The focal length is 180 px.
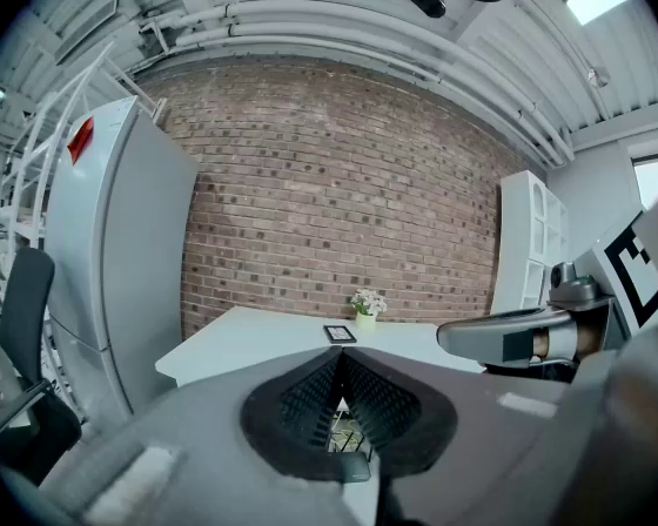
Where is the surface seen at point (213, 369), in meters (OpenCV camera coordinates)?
(-0.322, 0.293, 0.405)

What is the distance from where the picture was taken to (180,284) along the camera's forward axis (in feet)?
2.654

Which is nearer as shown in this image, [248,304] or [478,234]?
[248,304]

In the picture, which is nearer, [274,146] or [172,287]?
[172,287]

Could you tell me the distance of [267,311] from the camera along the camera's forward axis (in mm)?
906

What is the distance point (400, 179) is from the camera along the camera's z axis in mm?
961

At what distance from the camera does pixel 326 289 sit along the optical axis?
0.957 m

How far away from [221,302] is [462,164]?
5.982 feet

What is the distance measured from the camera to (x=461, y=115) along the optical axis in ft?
3.211

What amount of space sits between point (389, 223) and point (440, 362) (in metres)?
0.740

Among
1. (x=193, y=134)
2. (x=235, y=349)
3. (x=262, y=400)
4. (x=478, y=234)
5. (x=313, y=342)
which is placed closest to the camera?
(x=262, y=400)

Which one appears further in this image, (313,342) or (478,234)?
(478,234)

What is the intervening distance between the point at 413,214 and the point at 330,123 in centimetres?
73.6

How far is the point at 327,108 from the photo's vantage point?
35.00 inches

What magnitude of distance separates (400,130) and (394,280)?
3.160 ft

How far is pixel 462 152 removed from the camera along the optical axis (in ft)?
3.278

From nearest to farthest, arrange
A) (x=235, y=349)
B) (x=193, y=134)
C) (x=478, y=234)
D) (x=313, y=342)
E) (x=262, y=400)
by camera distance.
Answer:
1. (x=262, y=400)
2. (x=235, y=349)
3. (x=313, y=342)
4. (x=193, y=134)
5. (x=478, y=234)

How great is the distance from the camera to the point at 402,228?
982 millimetres

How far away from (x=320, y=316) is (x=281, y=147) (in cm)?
97.3

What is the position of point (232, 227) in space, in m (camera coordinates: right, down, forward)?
(-0.520, -0.191, 0.886)

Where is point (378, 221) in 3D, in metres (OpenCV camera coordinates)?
(0.280, -0.236, 0.965)

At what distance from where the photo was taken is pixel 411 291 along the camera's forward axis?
1.013m

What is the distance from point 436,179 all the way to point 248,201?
3.798 ft
